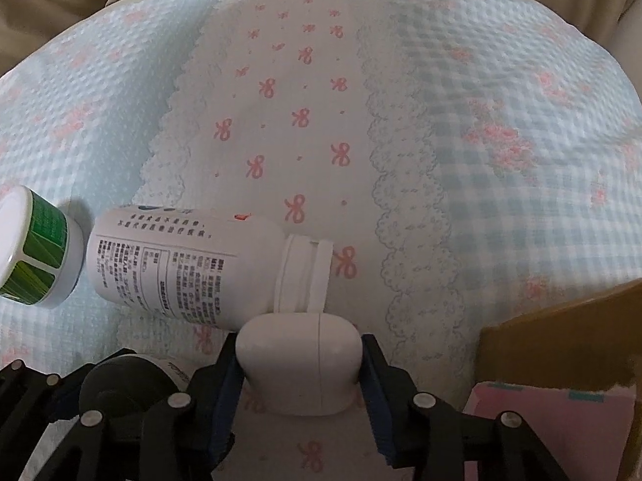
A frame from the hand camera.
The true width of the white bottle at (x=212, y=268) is 4.3 cm.
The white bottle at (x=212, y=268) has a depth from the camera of 10.2 cm.
